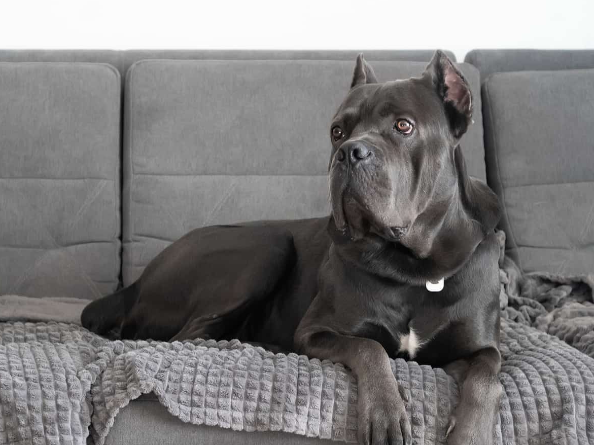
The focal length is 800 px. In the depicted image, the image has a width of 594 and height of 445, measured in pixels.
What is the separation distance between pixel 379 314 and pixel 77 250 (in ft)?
4.03

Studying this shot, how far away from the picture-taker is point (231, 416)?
5.34ft

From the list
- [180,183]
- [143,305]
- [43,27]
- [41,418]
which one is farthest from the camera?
[43,27]

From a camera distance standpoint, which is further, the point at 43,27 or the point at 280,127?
the point at 43,27

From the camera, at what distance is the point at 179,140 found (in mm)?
2773

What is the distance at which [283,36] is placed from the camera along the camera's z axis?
11.2 ft

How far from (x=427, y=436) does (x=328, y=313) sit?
0.45 meters

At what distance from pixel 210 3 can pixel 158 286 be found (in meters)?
1.53

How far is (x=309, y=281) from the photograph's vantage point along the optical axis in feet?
7.24

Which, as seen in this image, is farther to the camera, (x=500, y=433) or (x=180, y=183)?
(x=180, y=183)

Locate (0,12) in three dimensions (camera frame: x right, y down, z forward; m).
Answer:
(-1.22, -0.87, 3.27)

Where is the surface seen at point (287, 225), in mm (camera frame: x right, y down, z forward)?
(-28, 8, 2406)

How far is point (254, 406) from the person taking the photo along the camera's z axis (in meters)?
1.63

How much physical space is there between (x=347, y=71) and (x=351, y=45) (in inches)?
23.7

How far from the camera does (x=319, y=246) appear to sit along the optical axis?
2229mm

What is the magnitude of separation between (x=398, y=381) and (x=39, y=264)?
4.79 feet

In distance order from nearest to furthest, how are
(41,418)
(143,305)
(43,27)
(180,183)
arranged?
(41,418) → (143,305) → (180,183) → (43,27)

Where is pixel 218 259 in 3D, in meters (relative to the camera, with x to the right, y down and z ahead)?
(-0.22, 0.11, 2.28)

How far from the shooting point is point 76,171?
2.73m

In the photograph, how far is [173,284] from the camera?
7.52 feet

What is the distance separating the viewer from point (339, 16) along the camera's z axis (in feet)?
11.2

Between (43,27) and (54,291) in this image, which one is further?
(43,27)

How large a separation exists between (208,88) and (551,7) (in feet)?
5.29
